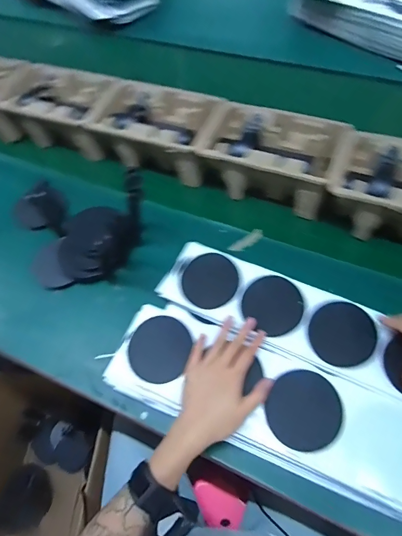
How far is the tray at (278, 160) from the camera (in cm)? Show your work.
Endpoints: (201, 136), (332, 172)
Actual size: about 23.9 cm
Size in pixels = sqrt((332 - 201)^2 + (172 - 136)^2) = 136 px
Focal length: about 360 px
Distance from the camera = focal length * actual size / size in pixels = 360 * 23.9 / 136 = 63.3 cm
